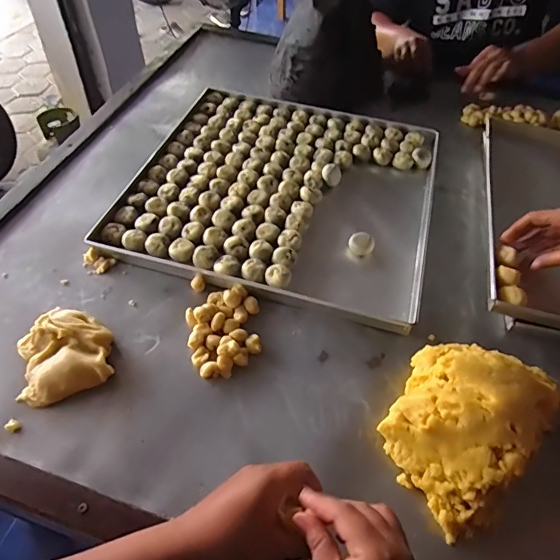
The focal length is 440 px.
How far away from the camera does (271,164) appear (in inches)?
32.25

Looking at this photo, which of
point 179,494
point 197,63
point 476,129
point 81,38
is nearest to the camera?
point 179,494

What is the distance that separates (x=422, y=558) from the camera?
0.467m

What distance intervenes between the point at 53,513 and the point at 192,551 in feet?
0.604

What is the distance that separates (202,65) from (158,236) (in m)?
0.627

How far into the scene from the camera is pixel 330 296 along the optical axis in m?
0.660

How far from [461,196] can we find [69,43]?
164.5cm

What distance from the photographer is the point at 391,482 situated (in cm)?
50.0

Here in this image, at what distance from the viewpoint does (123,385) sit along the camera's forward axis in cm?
55.8

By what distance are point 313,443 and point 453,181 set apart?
0.585 meters

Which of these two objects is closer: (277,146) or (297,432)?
(297,432)

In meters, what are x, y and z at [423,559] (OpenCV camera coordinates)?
(0.152, 0.297, 0.466)

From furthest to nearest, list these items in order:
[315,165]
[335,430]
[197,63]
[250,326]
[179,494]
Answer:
1. [197,63]
2. [315,165]
3. [250,326]
4. [335,430]
5. [179,494]

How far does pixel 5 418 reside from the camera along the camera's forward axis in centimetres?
52.2

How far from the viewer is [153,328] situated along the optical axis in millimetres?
616

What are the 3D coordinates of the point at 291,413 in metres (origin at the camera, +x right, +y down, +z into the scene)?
(0.014, 0.164, 0.540)

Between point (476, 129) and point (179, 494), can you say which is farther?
point (476, 129)

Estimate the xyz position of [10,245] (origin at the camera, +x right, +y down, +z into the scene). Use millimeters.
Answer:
(-424, -54, 690)

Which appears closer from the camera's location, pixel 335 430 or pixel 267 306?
pixel 335 430

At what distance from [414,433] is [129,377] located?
35.4 cm

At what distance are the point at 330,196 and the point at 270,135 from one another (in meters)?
0.190

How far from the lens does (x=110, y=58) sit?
1.823m

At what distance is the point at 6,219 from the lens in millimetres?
723
